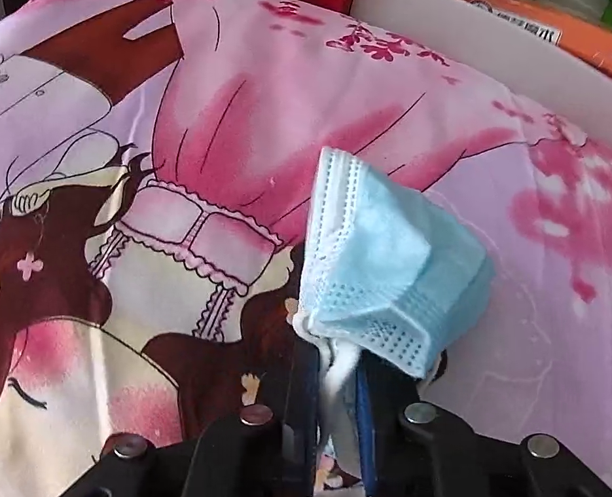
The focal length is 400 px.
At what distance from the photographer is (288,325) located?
13.2 centimetres

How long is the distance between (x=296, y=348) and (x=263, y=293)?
1.47 inches

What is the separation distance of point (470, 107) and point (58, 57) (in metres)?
0.242

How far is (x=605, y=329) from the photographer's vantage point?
147mm

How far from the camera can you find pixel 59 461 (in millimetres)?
94

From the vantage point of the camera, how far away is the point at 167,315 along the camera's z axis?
0.125 metres

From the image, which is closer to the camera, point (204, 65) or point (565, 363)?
point (565, 363)

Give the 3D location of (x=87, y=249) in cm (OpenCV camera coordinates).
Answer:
(-7.9, 0.1, 13.1)

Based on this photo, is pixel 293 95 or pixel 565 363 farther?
pixel 293 95

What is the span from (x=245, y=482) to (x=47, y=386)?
0.274ft

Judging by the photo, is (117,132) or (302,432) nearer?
(302,432)

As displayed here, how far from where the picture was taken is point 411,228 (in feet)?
0.355

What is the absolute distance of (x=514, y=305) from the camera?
14.7 centimetres

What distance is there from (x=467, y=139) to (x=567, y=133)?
10.2 cm

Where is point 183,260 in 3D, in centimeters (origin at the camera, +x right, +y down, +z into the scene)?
(-4.3, 0.5, 13.7)

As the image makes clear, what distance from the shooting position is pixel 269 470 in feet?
0.229

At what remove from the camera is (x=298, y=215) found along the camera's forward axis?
157 mm
